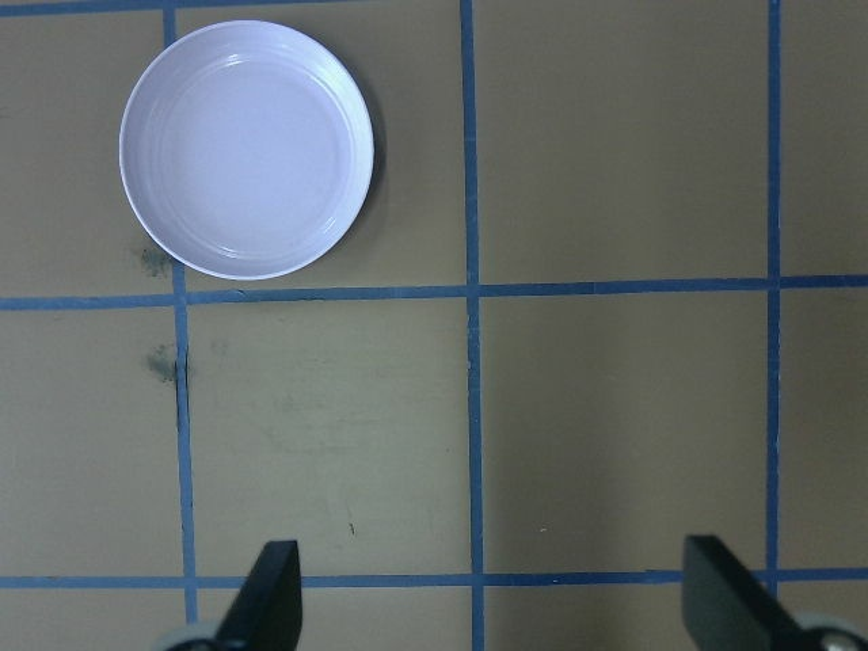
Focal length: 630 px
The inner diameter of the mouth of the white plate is 0.188 metres.
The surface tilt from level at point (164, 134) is 24°.
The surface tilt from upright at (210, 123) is 87°.
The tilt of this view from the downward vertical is 3°.
